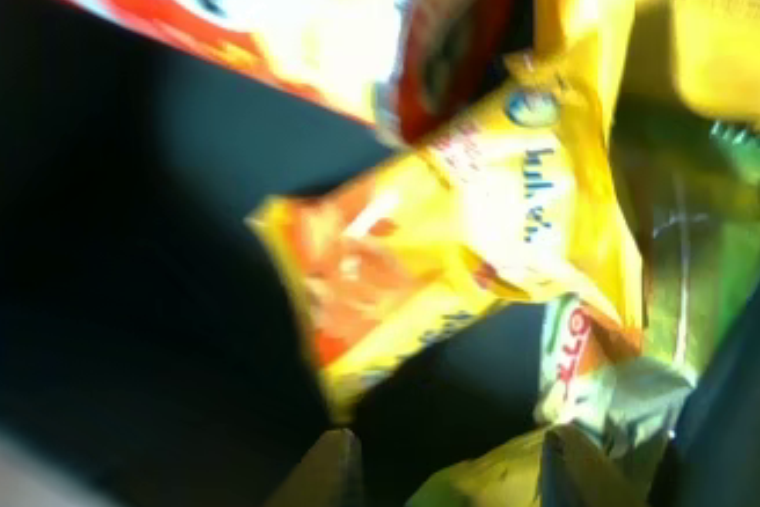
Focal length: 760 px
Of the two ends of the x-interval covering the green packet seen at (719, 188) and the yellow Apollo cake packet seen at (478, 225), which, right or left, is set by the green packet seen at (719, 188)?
right
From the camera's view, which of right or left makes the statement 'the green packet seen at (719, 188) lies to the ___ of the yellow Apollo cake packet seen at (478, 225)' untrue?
left
